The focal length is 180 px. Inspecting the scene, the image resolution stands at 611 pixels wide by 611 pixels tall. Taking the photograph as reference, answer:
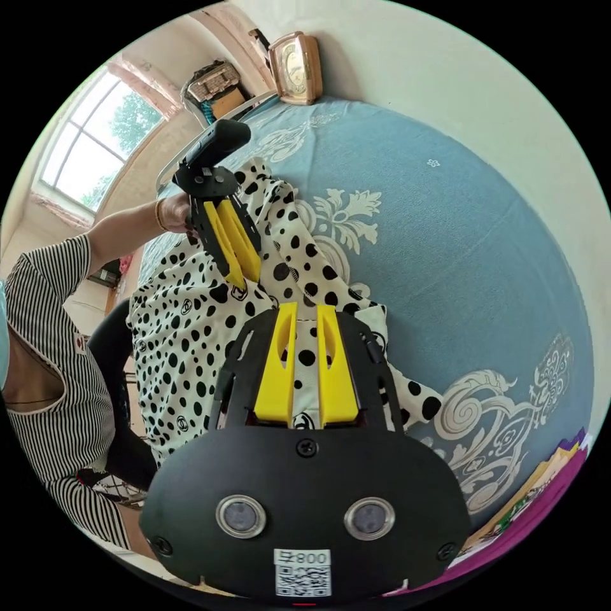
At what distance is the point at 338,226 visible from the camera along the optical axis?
0.236 m

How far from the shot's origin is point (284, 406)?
0.061 m

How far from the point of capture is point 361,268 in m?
0.212

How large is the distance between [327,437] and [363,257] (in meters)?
0.208

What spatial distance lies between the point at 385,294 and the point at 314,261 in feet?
0.322

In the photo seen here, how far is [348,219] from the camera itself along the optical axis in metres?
0.233

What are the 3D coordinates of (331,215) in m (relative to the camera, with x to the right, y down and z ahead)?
(0.037, -0.142, 0.245)

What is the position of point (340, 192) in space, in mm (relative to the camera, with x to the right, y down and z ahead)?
(53, -189, 249)

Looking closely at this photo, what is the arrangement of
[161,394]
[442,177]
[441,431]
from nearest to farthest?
[441,431] → [442,177] → [161,394]

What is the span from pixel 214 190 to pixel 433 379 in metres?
0.341

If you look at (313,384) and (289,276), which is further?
(289,276)

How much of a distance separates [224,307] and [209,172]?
0.204 meters

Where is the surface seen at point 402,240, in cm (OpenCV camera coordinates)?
(12.2, -8.9, 19.9)

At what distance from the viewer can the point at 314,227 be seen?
0.821ft

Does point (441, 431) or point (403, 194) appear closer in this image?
point (441, 431)

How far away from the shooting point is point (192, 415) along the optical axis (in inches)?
9.67

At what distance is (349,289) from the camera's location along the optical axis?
0.673ft

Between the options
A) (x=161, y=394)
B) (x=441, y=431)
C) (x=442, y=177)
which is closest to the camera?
(x=441, y=431)

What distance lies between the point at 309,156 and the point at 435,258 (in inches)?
13.06

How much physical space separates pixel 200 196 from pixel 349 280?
0.209 meters

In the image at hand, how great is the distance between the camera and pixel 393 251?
7.91 inches

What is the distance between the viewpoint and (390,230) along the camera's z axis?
0.207m

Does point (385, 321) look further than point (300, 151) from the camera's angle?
No
